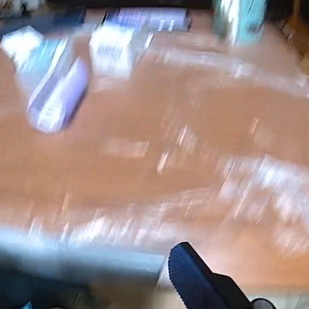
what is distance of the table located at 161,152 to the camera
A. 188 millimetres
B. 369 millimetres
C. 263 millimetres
C
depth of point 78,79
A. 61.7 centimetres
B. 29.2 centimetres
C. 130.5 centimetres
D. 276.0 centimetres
B
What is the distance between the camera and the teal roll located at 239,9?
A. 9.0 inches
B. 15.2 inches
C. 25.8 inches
B
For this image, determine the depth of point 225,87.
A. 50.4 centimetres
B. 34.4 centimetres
B
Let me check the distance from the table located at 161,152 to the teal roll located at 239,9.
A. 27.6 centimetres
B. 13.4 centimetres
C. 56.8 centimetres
A
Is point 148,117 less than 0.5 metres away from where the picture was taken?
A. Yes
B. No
A
